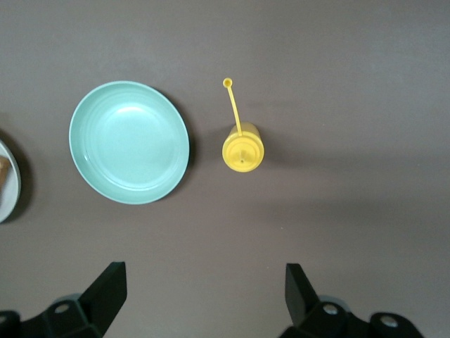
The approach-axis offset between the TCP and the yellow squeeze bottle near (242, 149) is 14.2 cm.
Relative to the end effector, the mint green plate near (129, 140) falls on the left.
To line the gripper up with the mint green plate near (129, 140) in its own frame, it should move 15.0 cm to the left and 7.5 cm up.
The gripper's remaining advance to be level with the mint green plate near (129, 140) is 30.3 cm.
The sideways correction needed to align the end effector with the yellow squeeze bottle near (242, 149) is 3.0 cm to the right.
